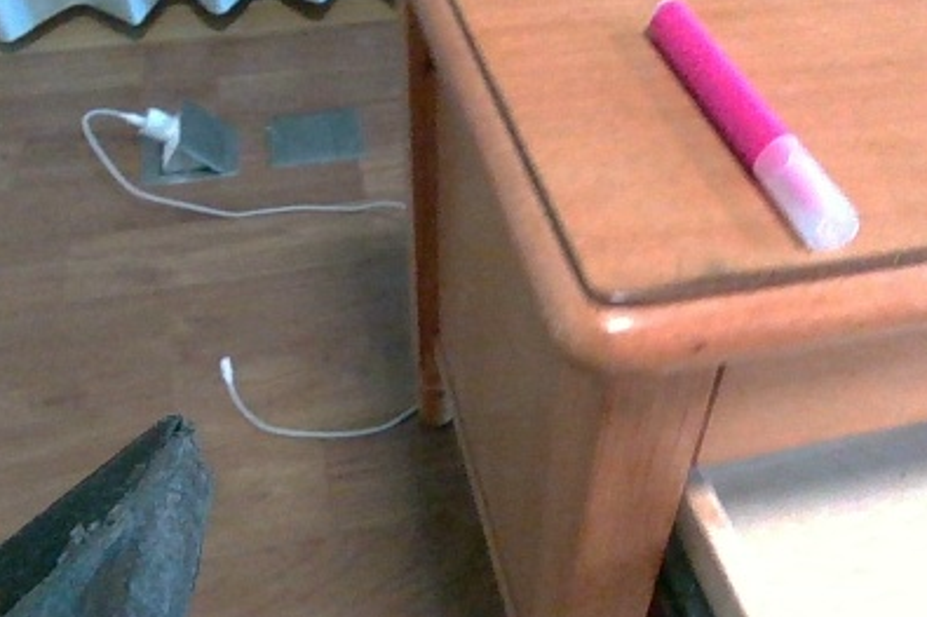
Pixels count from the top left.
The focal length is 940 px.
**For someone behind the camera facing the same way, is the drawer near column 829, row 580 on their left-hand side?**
no

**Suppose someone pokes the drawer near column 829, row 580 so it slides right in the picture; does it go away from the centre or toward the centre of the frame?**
away from the centre

